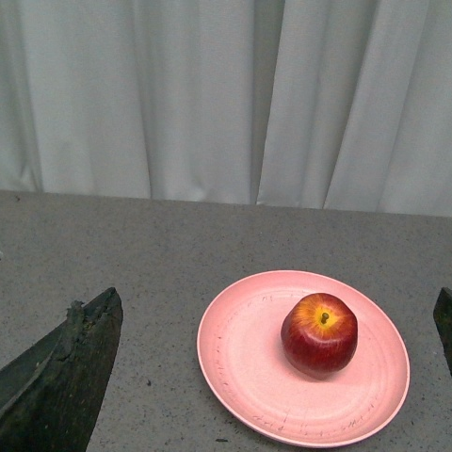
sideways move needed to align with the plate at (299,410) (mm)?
49 mm to the right, roughly.

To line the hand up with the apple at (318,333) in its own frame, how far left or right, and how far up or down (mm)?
Shift 67 mm to the right and 201 mm down.

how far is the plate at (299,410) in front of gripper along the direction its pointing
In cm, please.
15 cm.

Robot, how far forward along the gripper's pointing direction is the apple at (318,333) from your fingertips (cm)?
Approx. 19 cm.

